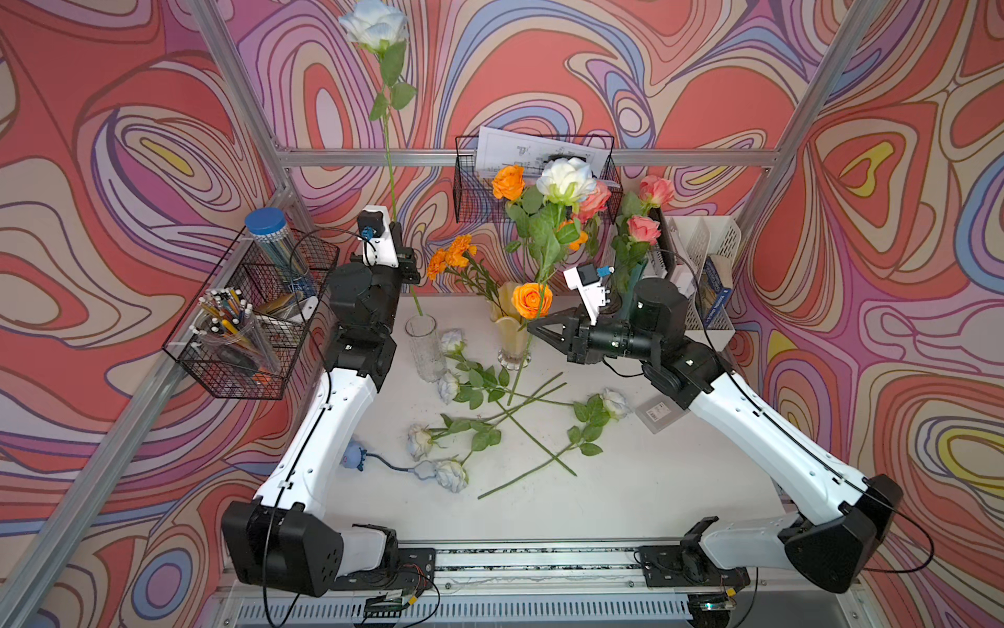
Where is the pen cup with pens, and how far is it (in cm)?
(230, 332), 60.4 cm
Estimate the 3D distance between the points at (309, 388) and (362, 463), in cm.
34.0
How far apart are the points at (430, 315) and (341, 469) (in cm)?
39.8
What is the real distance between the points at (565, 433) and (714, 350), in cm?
49.4
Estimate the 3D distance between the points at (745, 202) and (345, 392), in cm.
108.3
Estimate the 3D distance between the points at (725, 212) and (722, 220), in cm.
2.3
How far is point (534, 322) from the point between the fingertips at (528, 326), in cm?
1.6
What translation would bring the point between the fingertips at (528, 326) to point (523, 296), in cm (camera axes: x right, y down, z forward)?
-0.8, -5.3, 4.0
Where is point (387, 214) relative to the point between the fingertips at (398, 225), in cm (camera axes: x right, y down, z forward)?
1.2, 1.2, -10.2
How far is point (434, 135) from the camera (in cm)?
90.2
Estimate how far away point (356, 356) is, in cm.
52.6
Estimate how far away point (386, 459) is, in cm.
89.4
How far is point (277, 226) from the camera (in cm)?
70.5
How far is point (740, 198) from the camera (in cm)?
102.1
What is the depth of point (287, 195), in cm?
95.0
